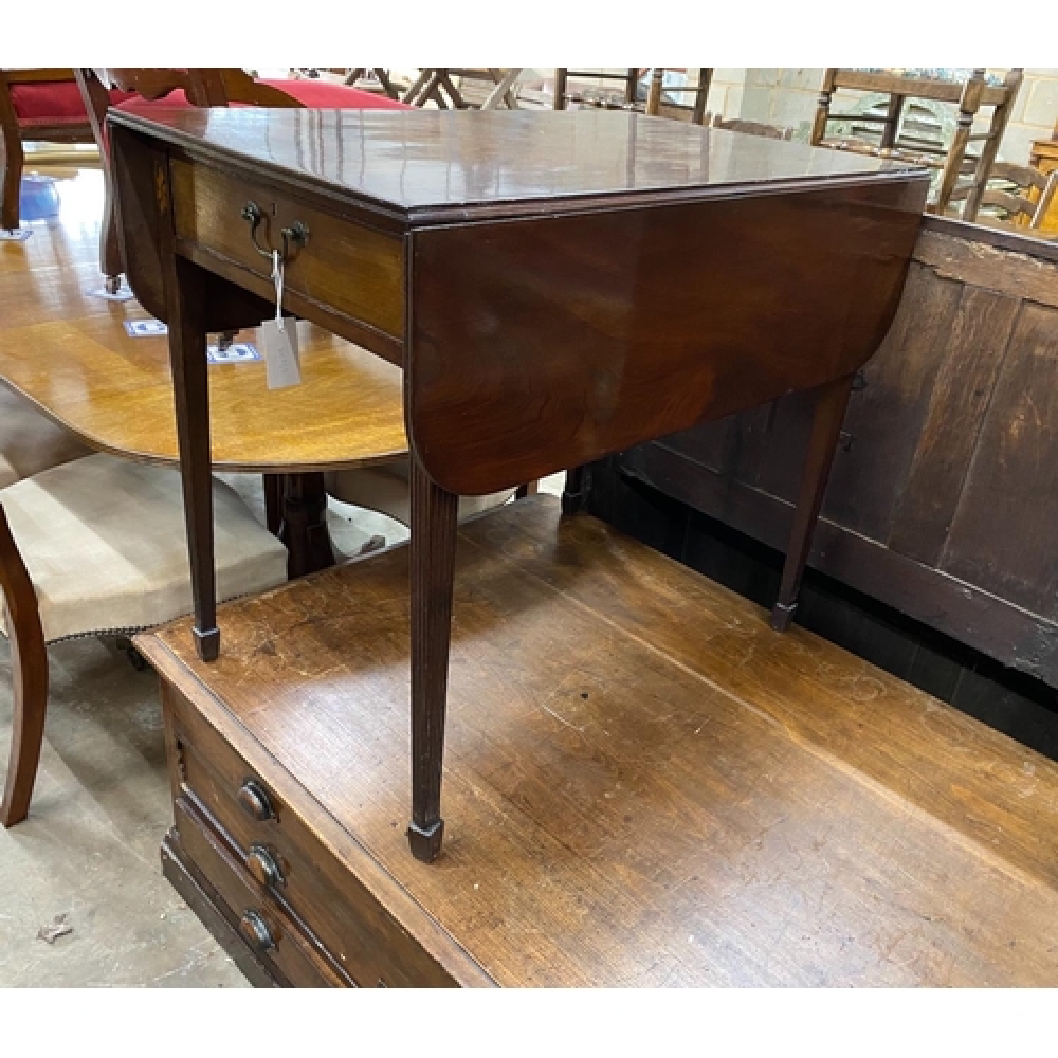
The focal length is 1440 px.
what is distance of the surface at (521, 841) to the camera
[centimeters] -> 179.5 cm
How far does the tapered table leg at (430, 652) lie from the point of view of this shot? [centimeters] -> 162.8 cm
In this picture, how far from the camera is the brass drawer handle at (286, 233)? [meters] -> 1.574 m
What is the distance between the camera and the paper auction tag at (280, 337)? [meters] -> 1.731 m
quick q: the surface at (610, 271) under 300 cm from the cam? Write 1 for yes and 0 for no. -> 1
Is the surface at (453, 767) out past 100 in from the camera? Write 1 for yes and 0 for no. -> 0
